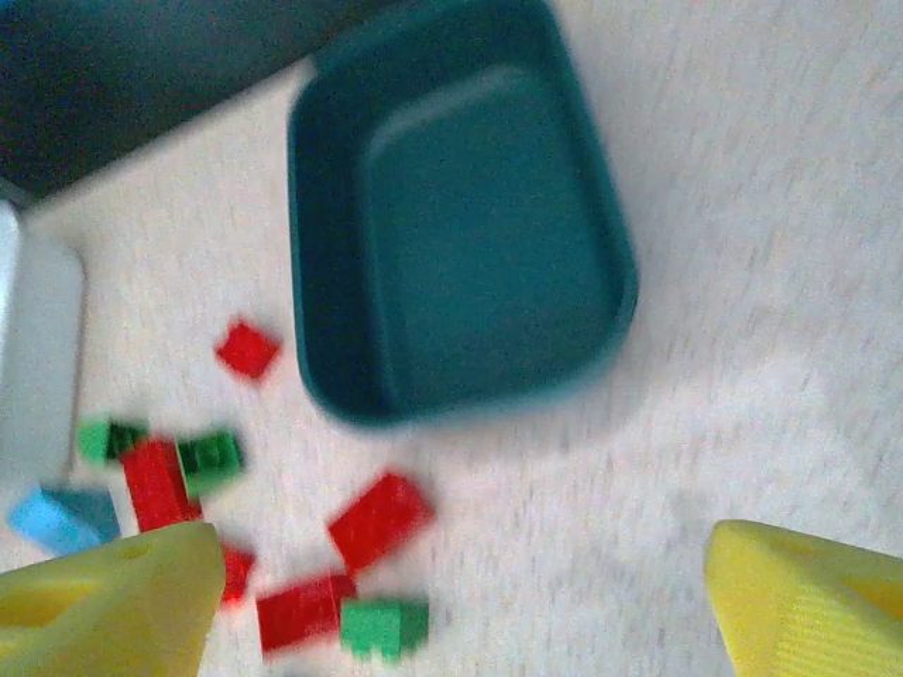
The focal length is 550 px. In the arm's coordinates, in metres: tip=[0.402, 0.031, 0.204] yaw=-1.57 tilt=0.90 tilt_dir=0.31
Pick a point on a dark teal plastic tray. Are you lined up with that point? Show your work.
Dark teal plastic tray: at (462, 260)
Going straight down, the gripper lands at: (607, 558)
Error right in the picture ≈ -0.066 m
Error up in the picture ≈ 0.166 m
Picture right, in the arm's axes = (cos(yaw), sin(yaw)) = (cos(-1.57), sin(-1.57)) = (0.001, -1.000)
Picture up, in the arm's axes = (-sin(yaw), cos(yaw)) = (1.000, 0.001)
Move = error right × picture right + error up × picture up = -0.066 × (0.001, -1.000) + 0.166 × (1.000, 0.001) = (0.166, 0.066) m
New position = tip + move = (0.402, 0.031) + (0.166, 0.066) = (0.568, 0.097) m
Length of the move = √(0.166² + 0.066²) = 0.179 m
Lined up (within 0.02 m)? 0.179 ≥ 0.02, so no
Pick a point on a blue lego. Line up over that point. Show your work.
Blue lego: at (71, 521)
Going straight down, the gripper lands at: (607, 558)
Error right in the picture ≈ -0.321 m
Error up in the picture ≈ 0.023 m
Picture right, in the arm's axes = (cos(yaw), sin(yaw)) = (cos(-1.57), sin(-1.57)) = (0.001, -1.000)
Picture up, in the arm's axes = (-sin(yaw), cos(yaw)) = (1.000, 0.001)
Move = error right × picture right + error up × picture up = -0.321 × (0.001, -1.000) + 0.023 × (1.000, 0.001) = (0.023, 0.321) m
New position = tip + move = (0.402, 0.031) + (0.023, 0.321) = (0.425, 0.352) m
Length of the move = √(0.023² + 0.321²) = 0.322 m
Lined up already (within 0.02 m)? 0.322 ≥ 0.02, so no
